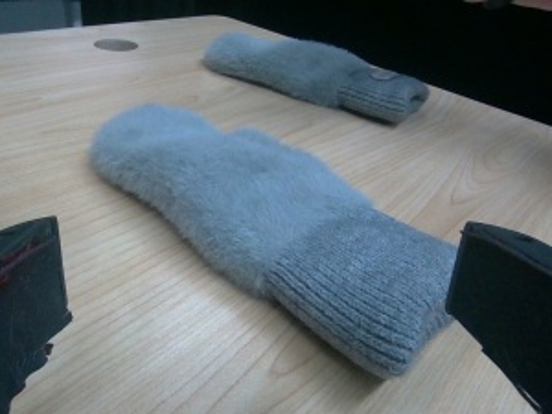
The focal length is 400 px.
Q1. Does the width of the knitted cuff near (357,278) exceed 20 millimetres? Answer in JSON.
A1. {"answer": true}

Q2. what's the real distance the knitted cuff near (357,278) to the grey mitten near (286,229)
Use mm. Answer in JSON.
A2. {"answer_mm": 41}

Q3. Please tell me the depth of the grey mitten near (286,229) as seen from the camera. Use mm. Answer in JSON.
A3. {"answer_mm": 181}

